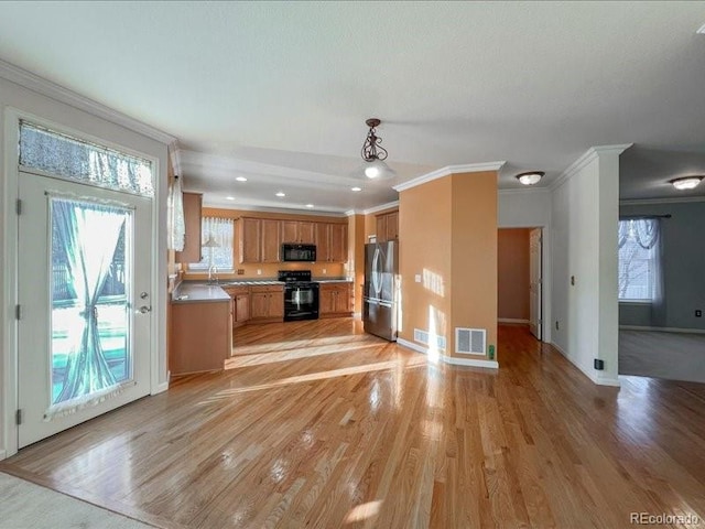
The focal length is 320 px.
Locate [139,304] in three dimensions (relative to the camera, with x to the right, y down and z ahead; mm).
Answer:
(-2003, 378, 2996)

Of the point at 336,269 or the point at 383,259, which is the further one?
the point at 336,269

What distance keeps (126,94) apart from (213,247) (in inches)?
175

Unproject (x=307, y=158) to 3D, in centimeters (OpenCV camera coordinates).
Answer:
(-53, -126, 379)

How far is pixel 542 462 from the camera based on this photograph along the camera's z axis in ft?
6.86

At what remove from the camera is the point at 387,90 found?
2246 millimetres

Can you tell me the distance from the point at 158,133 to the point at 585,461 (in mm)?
4362

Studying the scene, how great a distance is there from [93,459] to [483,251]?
4.11m

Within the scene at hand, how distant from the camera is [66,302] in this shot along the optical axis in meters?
2.45

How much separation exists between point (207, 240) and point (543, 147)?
603cm

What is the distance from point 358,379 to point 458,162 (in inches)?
112

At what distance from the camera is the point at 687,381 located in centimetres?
361

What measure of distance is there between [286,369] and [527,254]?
18.4 ft

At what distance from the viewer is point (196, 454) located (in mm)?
2172

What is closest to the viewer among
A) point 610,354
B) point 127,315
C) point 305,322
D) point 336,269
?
point 127,315

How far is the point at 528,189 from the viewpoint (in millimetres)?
5301

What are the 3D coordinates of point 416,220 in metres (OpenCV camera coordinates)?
(0.96, -0.65, 4.76)

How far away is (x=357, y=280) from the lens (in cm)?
770

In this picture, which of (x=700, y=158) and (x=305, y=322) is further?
(x=305, y=322)

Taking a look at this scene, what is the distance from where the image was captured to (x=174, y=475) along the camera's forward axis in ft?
6.39

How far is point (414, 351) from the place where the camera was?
185 inches

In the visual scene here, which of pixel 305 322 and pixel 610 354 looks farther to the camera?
pixel 305 322

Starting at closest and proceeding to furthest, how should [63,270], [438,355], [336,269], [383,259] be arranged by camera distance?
[63,270] < [438,355] < [383,259] < [336,269]
